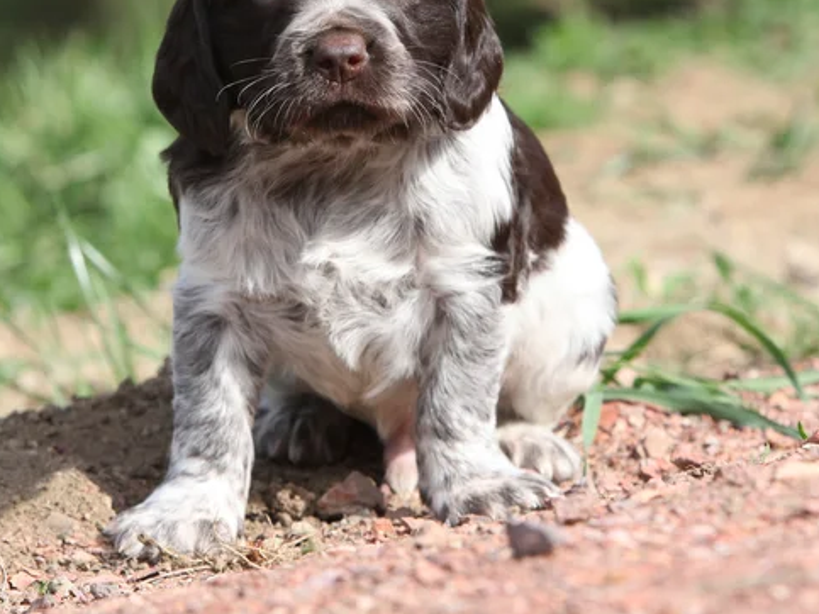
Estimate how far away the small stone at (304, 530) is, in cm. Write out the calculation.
Edge pixels: (286, 532), (321, 534)
True size ≈ 8.9 cm
Size in the image = √((321 - 286)² + (534 - 532)²) = 35 px
Focal length ≈ 1560 px
Depth = focal length × true size / size in the image = 1560 × 8.9 / 35 = 396.7 cm
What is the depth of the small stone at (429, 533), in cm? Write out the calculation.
Edge pixels: (412, 539), (450, 539)
True size ≈ 7.9 cm
Size in the image = 450 - 412 = 38 px
Depth = focal length × true size / size in the image = 1560 × 7.9 / 38 = 324.3 cm
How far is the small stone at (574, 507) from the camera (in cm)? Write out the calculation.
Edge pixels: (553, 513), (601, 502)
True size ≈ 10.2 cm
Size in the image = √((601 - 553)² + (513 - 502)²) = 49 px
Depth = focal length × true size / size in the image = 1560 × 10.2 / 49 = 324.7 cm
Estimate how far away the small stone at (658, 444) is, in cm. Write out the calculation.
Edge pixels: (642, 443), (674, 443)
True size ≈ 9.4 cm
Size in the image = 674 - 642 = 32 px
Depth = focal length × true size / size in the image = 1560 × 9.4 / 32 = 458.2 cm
